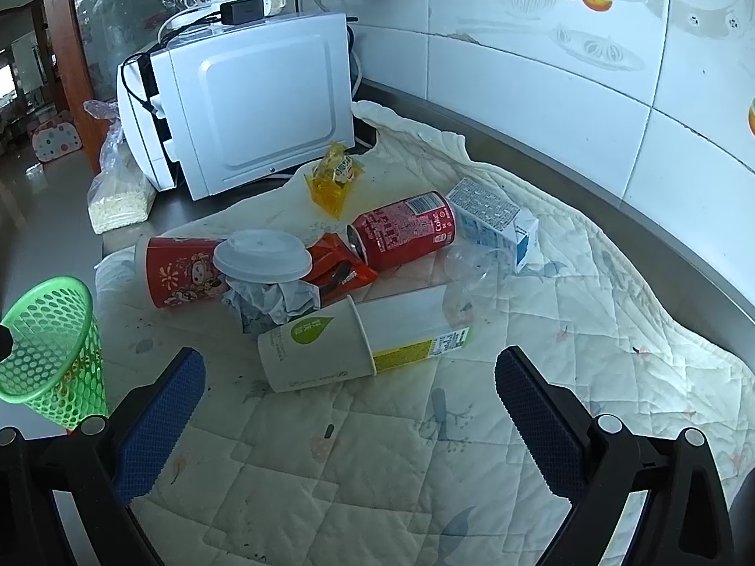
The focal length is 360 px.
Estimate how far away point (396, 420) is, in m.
0.271
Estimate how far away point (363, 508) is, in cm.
21.7
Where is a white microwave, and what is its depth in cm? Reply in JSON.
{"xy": [232, 106], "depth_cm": 47.0}
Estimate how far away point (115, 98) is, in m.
0.892
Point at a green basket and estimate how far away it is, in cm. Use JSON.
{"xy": [74, 382], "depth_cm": 40.4}
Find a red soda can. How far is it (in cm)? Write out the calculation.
Pixel: (391, 235)
Edges: (353, 249), (452, 214)
Size in the image = √((452 - 353)² + (249 - 214)²) = 105 px
True size ≈ 11.5 cm
Depth = focal length · true size / size in the image = 360 · 11.5 / 105 = 39.4 cm
